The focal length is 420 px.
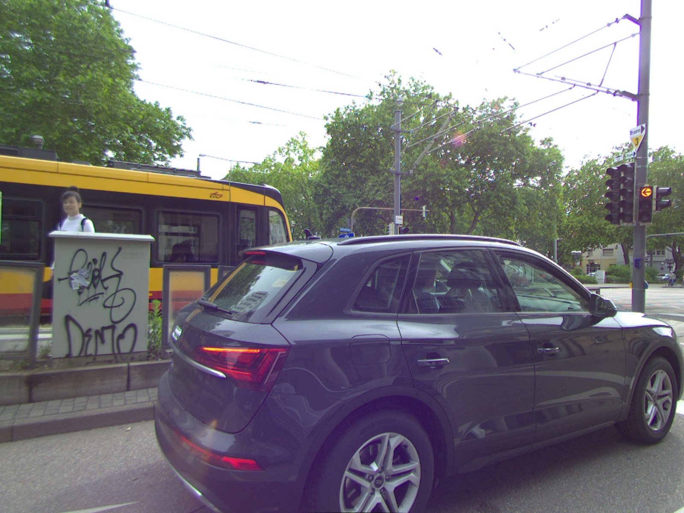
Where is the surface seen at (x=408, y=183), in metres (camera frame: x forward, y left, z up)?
(37.18, -5.96, 6.20)

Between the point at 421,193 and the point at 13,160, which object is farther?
the point at 421,193

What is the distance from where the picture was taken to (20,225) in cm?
1073

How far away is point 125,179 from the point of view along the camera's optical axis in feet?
31.4

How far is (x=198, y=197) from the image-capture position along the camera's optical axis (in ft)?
33.8

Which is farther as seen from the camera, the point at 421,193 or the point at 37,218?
the point at 421,193

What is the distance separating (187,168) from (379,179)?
35194 millimetres

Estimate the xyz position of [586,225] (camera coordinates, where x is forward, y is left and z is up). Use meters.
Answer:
(70.36, -41.86, 5.03)

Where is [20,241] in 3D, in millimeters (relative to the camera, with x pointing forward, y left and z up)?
(10704, 7900, 360)

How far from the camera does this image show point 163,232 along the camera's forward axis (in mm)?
9947

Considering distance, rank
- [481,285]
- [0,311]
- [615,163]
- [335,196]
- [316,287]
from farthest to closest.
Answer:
[335,196]
[615,163]
[0,311]
[481,285]
[316,287]

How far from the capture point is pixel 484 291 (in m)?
2.79

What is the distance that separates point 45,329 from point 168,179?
6.52 metres

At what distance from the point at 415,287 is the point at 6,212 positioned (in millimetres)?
9461

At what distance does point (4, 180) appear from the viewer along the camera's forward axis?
8465mm

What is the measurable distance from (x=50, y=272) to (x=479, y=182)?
3638 centimetres

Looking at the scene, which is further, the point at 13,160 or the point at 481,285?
the point at 13,160

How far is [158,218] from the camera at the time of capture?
12.1m

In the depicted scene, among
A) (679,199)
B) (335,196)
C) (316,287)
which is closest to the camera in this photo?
(316,287)

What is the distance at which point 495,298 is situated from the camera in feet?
8.97

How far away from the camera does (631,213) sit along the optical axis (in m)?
9.75

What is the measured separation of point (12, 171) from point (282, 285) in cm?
917

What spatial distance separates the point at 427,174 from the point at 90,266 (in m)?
34.0
